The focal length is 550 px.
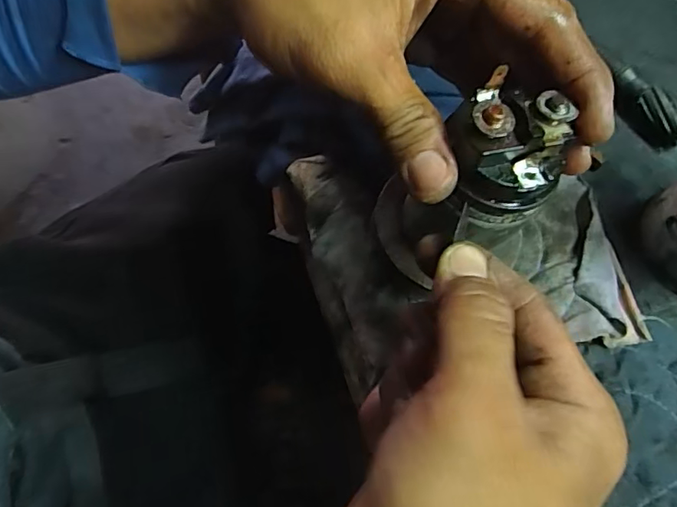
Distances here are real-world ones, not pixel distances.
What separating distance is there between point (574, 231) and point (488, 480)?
186mm

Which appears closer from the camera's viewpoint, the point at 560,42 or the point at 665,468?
the point at 560,42

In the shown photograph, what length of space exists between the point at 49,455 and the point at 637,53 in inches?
18.34

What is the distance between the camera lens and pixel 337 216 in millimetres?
291

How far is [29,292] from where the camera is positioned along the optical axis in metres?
0.453

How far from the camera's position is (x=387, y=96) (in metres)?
0.184

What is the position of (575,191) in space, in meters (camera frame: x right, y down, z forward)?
(0.134, -0.037, 0.302)

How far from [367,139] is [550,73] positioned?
4.63 inches

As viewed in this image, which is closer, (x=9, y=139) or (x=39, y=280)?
(x=39, y=280)

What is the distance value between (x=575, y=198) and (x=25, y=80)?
293 mm

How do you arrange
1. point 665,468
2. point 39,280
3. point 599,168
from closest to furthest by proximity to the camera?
point 665,468
point 599,168
point 39,280

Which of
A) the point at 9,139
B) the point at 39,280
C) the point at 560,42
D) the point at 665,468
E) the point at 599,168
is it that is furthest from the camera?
the point at 9,139

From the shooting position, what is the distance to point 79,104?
4.090 feet

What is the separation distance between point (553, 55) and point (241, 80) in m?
0.195

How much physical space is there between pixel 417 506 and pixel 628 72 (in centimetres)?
28.7

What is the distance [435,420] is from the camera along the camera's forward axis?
0.488ft

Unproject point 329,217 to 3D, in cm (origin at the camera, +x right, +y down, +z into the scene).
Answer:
(-0.4, -2.1, 29.3)

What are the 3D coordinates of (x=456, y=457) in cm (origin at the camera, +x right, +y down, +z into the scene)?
(3.0, 5.0, 14.3)

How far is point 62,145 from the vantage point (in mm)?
1250

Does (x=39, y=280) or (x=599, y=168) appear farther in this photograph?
(x=39, y=280)

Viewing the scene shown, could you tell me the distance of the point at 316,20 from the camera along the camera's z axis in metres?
0.173

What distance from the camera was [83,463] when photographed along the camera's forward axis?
16.42 inches

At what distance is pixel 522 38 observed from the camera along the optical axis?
7.13 inches
